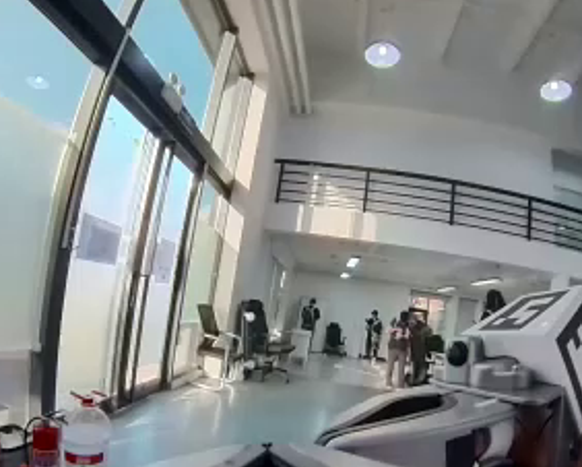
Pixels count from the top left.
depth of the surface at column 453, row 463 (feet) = 0.4
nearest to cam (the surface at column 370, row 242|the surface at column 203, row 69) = surface at column 203, row 69
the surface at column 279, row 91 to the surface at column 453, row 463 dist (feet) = 19.0
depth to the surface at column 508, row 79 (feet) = 18.4
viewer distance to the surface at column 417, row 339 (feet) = 12.6
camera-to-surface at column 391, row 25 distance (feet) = 16.0
